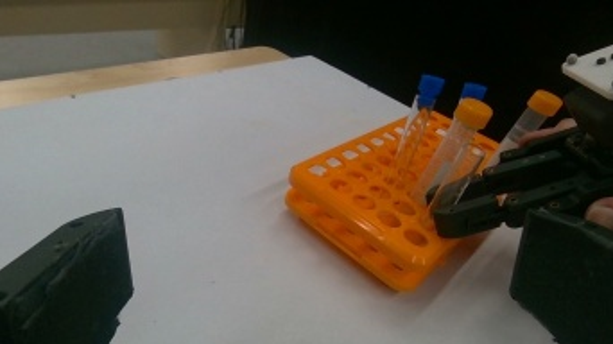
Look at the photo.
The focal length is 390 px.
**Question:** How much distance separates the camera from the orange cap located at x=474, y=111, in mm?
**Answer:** 244

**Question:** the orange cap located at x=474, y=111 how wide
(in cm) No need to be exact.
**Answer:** 2

